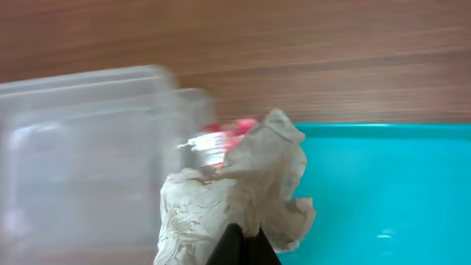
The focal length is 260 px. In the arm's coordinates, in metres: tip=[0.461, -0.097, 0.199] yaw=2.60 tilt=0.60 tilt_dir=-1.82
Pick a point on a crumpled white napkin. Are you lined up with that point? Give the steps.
Crumpled white napkin: at (237, 192)
Where the gripper would land if lowered vertically: (277, 194)
Error right in the image ≈ -0.007 m
Error up in the image ≈ 0.015 m
Image right, in the arm's axes = (cos(yaw), sin(yaw)) = (cos(2.60), sin(2.60)) = (-0.857, 0.516)
Image up, in the arm's axes = (-sin(yaw), cos(yaw)) = (-0.516, -0.857)
Move = error right * image right + error up * image up = -0.007 * (-0.857, 0.516) + 0.015 * (-0.516, -0.857) = (-0.002, -0.016) m
Target = tip + move = (0.461, -0.097) + (-0.002, -0.016) = (0.459, -0.113) m
Distance to move = sqrt((-0.002)^2 + (-0.016)^2) = 0.016 m
Lined up (within 0.02 m)? 0.016 < 0.02, so yes
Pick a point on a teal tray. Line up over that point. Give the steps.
Teal tray: at (404, 199)
Where the gripper would land if lowered vertically: (277, 194)
Error right in the image ≈ 0.130 m
Error up in the image ≈ -0.001 m
Image right, in the arm's axes = (cos(yaw), sin(yaw)) = (cos(2.60), sin(2.60)) = (-0.857, 0.516)
Image up, in the arm's axes = (-sin(yaw), cos(yaw)) = (-0.516, -0.857)
Move = error right * image right + error up * image up = 0.130 * (-0.857, 0.516) + (-0.001) * (-0.516, -0.857) = (-0.111, 0.068) m
Target = tip + move = (0.461, -0.097) + (-0.111, 0.068) = (0.350, -0.029) m
Distance to move = sqrt((-0.111)^2 + 0.068^2) = 0.130 m
Lined up already (within 0.02 m)? 0.130 >= 0.02, so no
